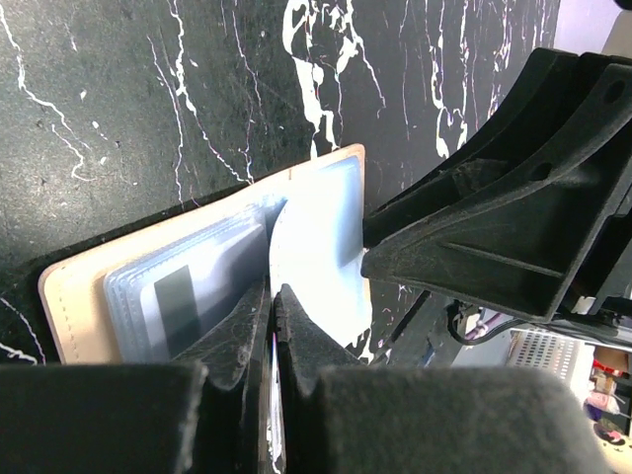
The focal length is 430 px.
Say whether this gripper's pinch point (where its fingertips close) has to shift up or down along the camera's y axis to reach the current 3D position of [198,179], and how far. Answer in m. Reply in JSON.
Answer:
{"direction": "up", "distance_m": 0.038}

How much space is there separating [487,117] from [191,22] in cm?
32.8

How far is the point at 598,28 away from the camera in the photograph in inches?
22.11

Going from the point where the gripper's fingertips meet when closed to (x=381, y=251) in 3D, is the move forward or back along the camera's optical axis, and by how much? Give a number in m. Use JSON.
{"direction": "forward", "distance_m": 0.045}

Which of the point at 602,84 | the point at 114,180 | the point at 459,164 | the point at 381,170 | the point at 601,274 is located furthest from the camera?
the point at 381,170

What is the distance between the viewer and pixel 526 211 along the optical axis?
179mm

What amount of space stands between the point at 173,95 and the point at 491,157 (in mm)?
148

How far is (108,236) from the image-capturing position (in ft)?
0.368

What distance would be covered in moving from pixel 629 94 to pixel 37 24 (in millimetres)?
176

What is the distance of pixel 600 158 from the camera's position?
16.3 cm

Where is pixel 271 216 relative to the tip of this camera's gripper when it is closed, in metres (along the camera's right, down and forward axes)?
(-0.001, -0.027, 0.007)

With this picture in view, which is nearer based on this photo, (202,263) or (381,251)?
(202,263)

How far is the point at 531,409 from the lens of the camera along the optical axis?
33mm

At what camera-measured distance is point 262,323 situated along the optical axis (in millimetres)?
107

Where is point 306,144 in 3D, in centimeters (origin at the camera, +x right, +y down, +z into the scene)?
(-0.4, -3.8, 17.9)

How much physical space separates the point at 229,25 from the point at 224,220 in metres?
0.062

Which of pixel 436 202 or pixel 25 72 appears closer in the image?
pixel 25 72

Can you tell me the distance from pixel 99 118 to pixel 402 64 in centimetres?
17.9

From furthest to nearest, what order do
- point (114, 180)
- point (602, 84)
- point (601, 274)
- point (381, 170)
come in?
point (381, 170), point (601, 274), point (602, 84), point (114, 180)

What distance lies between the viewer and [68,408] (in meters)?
0.030

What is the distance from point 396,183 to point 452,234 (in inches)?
3.15

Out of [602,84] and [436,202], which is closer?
[602,84]

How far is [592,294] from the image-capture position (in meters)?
0.186

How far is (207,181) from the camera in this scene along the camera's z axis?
138 millimetres

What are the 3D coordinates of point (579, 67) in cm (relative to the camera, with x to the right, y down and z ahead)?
(11.0, -7.1, 18.8)

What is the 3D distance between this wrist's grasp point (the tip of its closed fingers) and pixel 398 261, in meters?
0.071

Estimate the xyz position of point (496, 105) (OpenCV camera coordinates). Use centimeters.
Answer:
(16.4, -12.1, 40.6)
